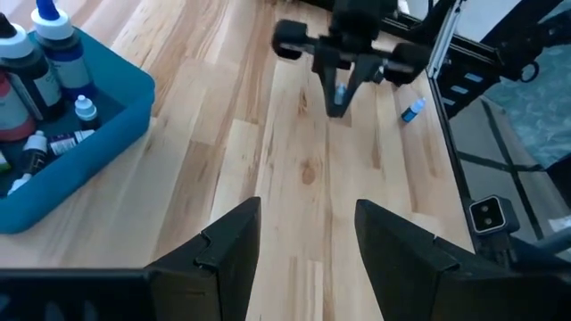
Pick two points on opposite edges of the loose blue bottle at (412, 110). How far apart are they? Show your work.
Physical span ≈ 4.9 cm
Endpoints: (403, 120), (424, 99)
Span in the image = √((424 - 403)² + (120 - 99)²) = 30 px
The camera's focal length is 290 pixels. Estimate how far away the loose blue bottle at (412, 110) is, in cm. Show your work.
Distance from the camera = focal length · physical span / span in the image = 290 · 4.9 / 30 = 47.4 cm
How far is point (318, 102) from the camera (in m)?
0.47
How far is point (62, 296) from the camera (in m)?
0.03
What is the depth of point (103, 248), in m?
0.27
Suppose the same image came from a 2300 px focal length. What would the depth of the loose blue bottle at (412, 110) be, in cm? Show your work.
Distance from the camera = focal length · physical span / span in the image = 2300 · 4.9 / 30 = 375.7 cm
